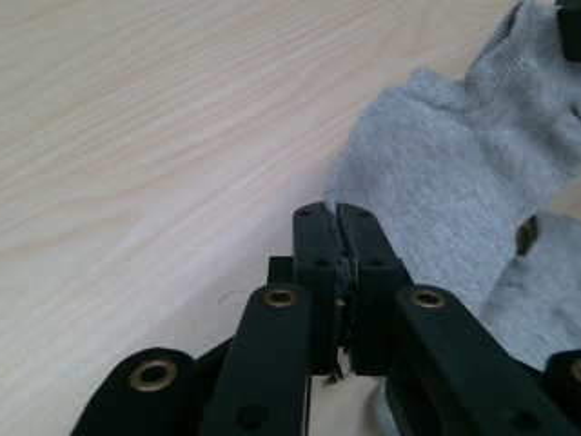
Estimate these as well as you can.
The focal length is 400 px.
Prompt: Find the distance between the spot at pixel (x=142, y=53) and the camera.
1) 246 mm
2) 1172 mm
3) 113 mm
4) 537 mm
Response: 1

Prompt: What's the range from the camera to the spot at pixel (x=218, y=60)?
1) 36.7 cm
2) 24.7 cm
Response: 2

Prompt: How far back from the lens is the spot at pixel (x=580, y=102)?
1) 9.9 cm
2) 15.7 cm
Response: 2

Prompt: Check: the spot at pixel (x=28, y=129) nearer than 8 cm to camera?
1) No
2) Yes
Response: 1

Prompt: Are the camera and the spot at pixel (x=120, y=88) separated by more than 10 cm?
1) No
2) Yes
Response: 2

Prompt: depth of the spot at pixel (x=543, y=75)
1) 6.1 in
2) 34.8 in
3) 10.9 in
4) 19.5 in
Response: 1

